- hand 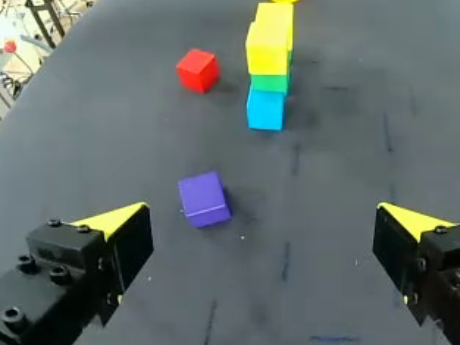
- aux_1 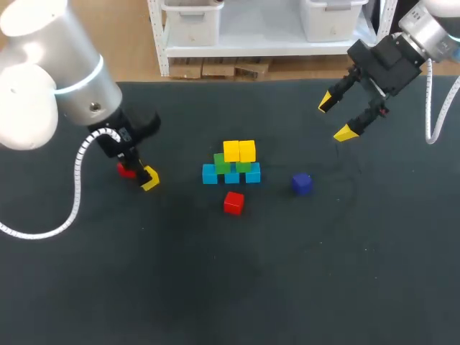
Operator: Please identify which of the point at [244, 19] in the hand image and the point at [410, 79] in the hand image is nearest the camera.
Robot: the point at [410, 79] in the hand image
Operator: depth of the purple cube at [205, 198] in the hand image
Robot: about 0.224 m
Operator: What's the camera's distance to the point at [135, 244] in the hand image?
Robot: about 0.103 m
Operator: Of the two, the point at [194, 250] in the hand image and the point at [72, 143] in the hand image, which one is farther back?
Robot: the point at [72, 143] in the hand image
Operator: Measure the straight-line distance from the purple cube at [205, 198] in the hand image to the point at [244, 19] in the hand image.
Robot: about 0.263 m
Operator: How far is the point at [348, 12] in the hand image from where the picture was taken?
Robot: about 0.347 m
